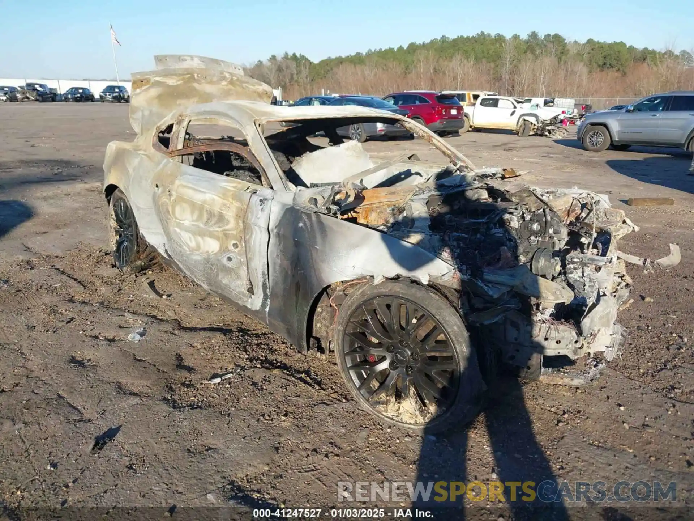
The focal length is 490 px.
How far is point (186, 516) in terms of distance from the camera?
219cm

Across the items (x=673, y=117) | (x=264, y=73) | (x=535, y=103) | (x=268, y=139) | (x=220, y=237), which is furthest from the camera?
(x=264, y=73)

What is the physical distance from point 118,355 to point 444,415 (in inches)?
91.0

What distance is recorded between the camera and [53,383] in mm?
3115

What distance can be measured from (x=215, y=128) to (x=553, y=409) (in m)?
4.56

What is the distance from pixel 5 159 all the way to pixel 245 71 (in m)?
8.74

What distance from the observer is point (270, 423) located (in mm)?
2812

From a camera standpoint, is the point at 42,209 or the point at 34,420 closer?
the point at 34,420

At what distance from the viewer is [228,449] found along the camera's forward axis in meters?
2.60

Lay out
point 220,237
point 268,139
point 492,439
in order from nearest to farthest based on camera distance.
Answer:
point 492,439, point 220,237, point 268,139

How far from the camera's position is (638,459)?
256 cm

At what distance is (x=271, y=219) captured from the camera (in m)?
3.05

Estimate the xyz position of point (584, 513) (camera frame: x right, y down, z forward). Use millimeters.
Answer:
(1078, 1147, 2234)

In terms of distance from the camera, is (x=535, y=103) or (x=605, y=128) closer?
(x=605, y=128)

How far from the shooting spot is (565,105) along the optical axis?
27.6 m

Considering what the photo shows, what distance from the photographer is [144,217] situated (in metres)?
4.18

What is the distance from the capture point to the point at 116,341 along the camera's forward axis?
3.68 m

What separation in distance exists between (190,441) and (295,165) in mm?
2312

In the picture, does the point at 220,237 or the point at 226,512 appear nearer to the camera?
the point at 226,512

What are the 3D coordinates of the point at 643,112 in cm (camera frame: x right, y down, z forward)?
(845, -421, 1403)

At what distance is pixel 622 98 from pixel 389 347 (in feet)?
138

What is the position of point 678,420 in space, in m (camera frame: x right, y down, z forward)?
(1.92, 0.92, 2.85)

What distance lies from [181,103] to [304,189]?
2.71 m
